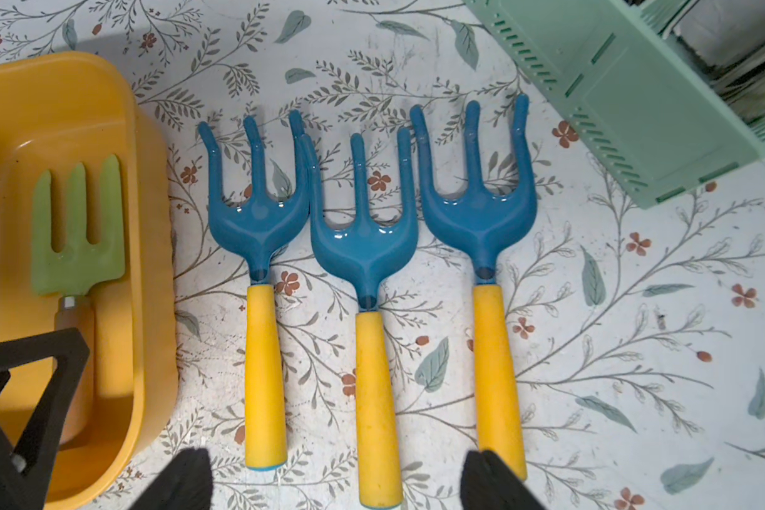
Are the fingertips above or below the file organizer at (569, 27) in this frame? In the frame, the fingertips are below the file organizer at (569, 27).
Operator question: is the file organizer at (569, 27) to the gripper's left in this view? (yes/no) no
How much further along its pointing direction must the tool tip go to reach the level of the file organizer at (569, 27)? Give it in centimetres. The approach-axis offset between the TCP and the file organizer at (569, 27) is 20.4 cm.
